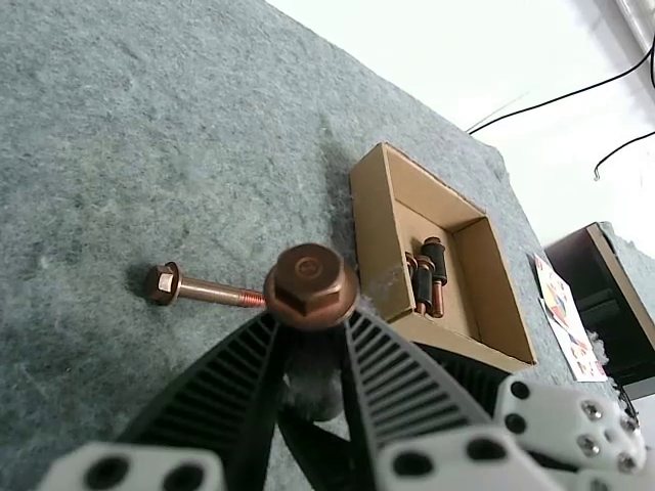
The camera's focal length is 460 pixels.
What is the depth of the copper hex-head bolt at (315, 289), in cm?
11.0
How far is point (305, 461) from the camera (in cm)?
12.6
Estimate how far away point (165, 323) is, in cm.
20.5
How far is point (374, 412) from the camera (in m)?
0.090
